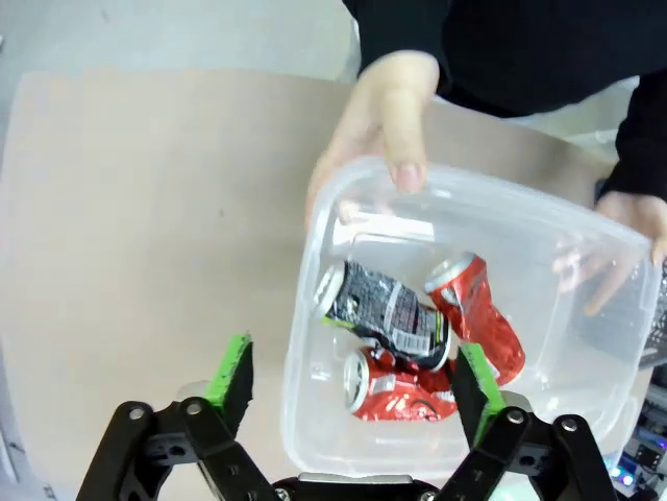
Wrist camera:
Looking at this photo, what's the depth of the spot at pixel (258, 389)?
A. 17 inches
B. 11 inches
A.

I want to know how far the spot at pixel (96, 120) is from the camera.
A. 9 inches
B. 15 inches
B.

Looking at this photo, is the spot at pixel (309, 63) farther from the camera than the spot at pixel (115, 91)?
A. Yes
B. No
A.

What's nearer the camera in this picture, the spot at pixel (484, 141) or the spot at pixel (206, 96)?
A. the spot at pixel (484, 141)
B. the spot at pixel (206, 96)
B.

what depth is the spot at pixel (82, 144) at
A. 15 inches
B. 22 inches
A.

